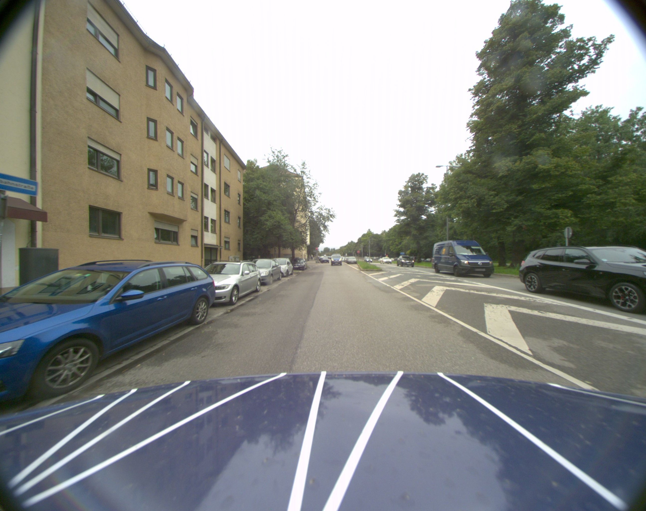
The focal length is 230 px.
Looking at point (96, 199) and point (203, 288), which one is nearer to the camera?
point (203, 288)

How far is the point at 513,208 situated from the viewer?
17711mm

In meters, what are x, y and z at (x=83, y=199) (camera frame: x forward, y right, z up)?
(8.99, -9.52, 2.29)

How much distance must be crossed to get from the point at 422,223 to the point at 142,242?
3650 centimetres

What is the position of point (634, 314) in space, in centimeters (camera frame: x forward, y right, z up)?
(573, 786, -142)

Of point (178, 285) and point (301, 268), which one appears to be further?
point (301, 268)

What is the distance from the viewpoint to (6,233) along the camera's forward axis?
6.75 m

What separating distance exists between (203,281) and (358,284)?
863 cm

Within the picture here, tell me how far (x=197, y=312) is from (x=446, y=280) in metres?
13.7

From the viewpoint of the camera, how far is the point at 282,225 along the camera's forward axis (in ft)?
77.8

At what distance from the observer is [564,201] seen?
1563cm

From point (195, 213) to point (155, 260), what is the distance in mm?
5600

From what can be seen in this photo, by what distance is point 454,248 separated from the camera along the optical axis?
52.1ft

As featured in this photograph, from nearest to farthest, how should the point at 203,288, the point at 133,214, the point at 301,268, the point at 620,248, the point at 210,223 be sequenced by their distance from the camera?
the point at 203,288
the point at 133,214
the point at 210,223
the point at 301,268
the point at 620,248

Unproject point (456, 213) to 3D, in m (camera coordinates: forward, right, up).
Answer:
(18.94, 11.06, 3.71)

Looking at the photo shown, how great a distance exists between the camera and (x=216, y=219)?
20965mm

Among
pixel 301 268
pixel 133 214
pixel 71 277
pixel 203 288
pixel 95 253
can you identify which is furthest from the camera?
pixel 301 268

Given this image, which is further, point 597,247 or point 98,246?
point 597,247

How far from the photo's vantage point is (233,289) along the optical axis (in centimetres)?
751

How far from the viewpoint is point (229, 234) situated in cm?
2369

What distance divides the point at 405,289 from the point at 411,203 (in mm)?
32396

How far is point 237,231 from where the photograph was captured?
85.8ft

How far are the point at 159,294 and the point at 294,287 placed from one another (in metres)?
8.73
